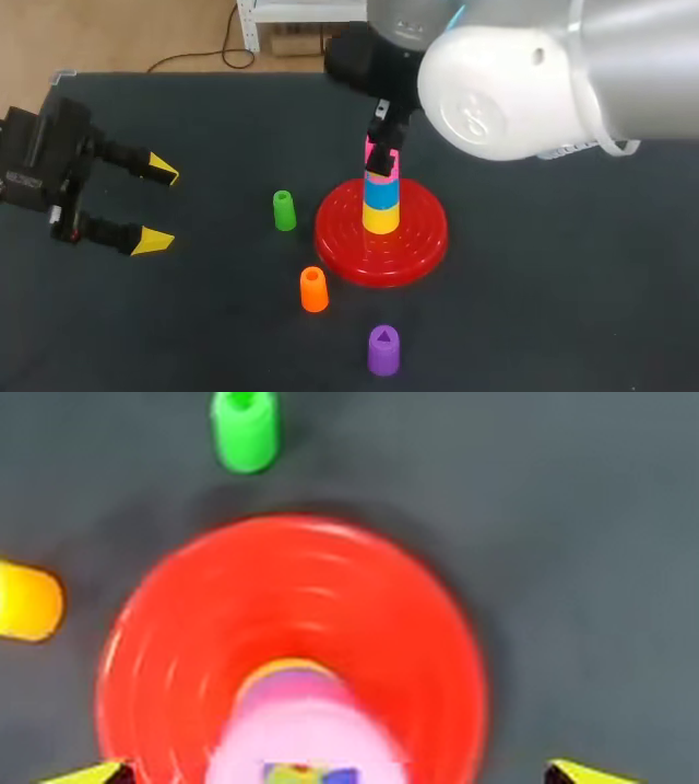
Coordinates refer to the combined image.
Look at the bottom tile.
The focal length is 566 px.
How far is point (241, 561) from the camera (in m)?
0.234
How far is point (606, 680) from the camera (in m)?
0.269
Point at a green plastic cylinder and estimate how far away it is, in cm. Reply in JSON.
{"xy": [244, 423], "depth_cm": 21.4}
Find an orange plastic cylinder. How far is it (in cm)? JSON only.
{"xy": [14, 598], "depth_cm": 19.6}
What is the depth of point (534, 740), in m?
0.260
